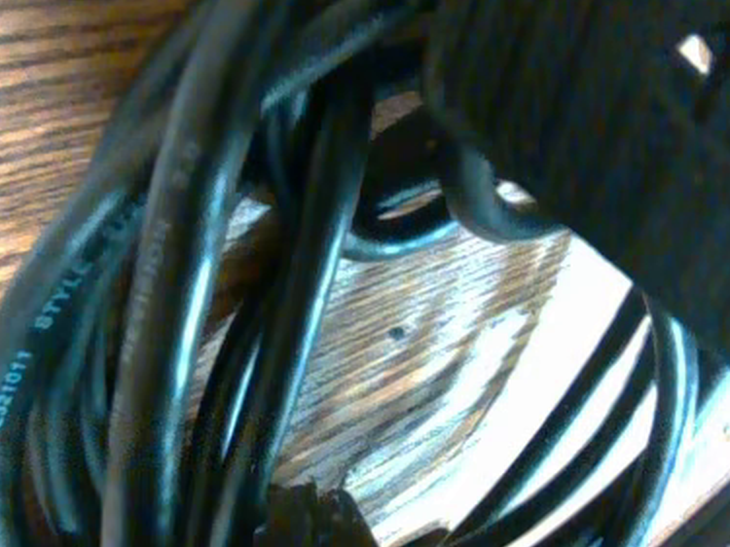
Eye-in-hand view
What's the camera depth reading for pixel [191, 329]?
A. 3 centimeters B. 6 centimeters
B

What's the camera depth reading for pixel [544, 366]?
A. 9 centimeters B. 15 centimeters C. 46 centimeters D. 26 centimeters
B

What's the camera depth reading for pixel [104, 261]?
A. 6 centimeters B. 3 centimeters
A

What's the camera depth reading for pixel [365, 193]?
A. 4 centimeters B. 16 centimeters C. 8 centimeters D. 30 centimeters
C

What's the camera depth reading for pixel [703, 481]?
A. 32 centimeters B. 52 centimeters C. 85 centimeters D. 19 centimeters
A

